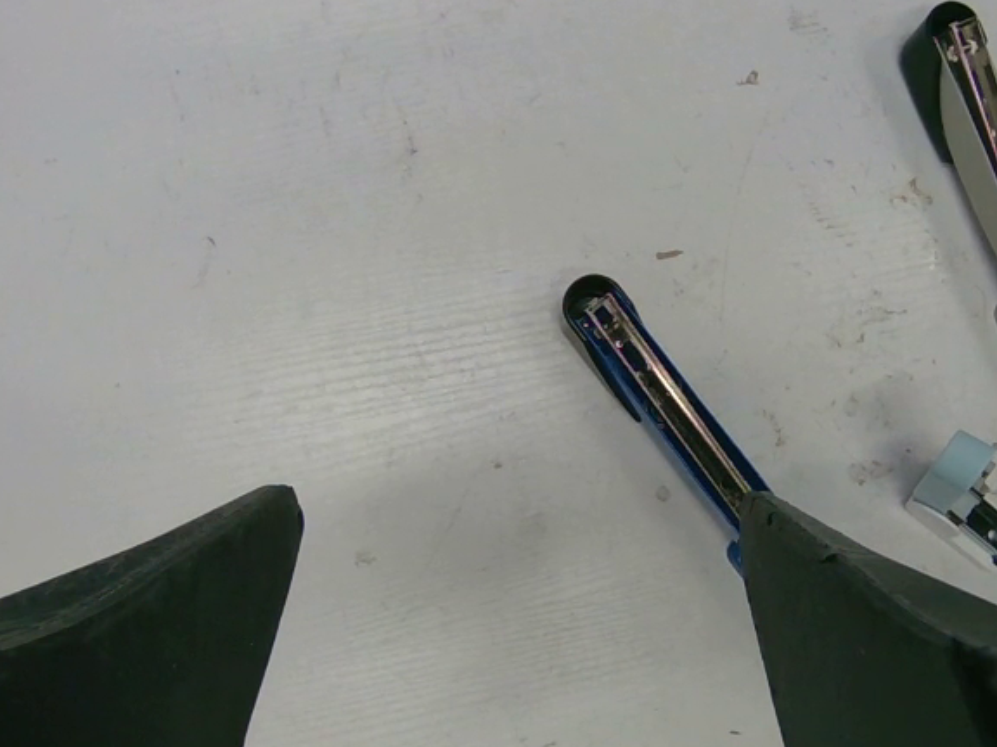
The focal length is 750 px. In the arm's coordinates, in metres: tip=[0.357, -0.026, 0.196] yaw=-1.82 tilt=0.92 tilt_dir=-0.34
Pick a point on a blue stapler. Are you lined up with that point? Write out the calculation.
Blue stapler: at (662, 402)
Where the gripper would land if it went straight down: (487, 467)
Gap right in the picture: about 0.073 m
Gap up in the picture: about 0.030 m
Picture right, in the arm's axes = (cos(yaw), sin(yaw)) = (cos(-1.82), sin(-1.82)) = (-0.247, -0.969)
Picture up, in the arm's axes = (-sin(yaw), cos(yaw)) = (0.969, -0.247)
Move = gap right * picture right + gap up * picture up = 0.073 * (-0.247, -0.969) + 0.030 * (0.969, -0.247) = (0.011, -0.078) m
Goal = tip + move = (0.357, -0.026) + (0.011, -0.078) = (0.368, -0.104) m
Distance to move = sqrt(0.011^2 + (-0.078)^2) = 0.079 m
Lined up (within 0.02 m)? 0.079 >= 0.02, so no
